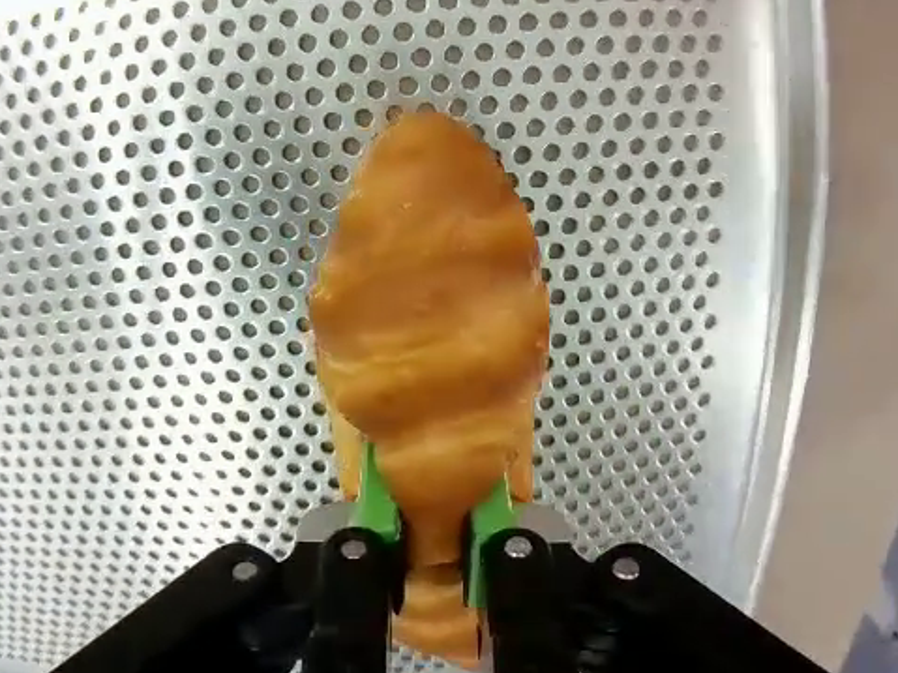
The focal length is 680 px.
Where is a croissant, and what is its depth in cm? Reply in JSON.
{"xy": [426, 304], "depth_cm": 11.9}
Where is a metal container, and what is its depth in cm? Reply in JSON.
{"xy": [105, 113], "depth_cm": 16.9}
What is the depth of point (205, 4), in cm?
16.3
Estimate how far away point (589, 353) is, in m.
0.200
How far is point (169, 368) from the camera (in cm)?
19.5
